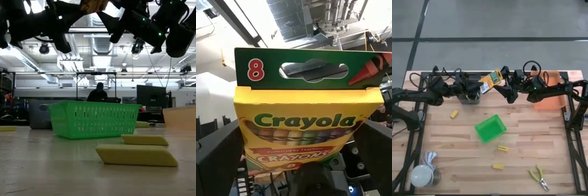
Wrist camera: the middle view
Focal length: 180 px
What's the range from the camera to the box seen at (303, 125)?
4 inches.
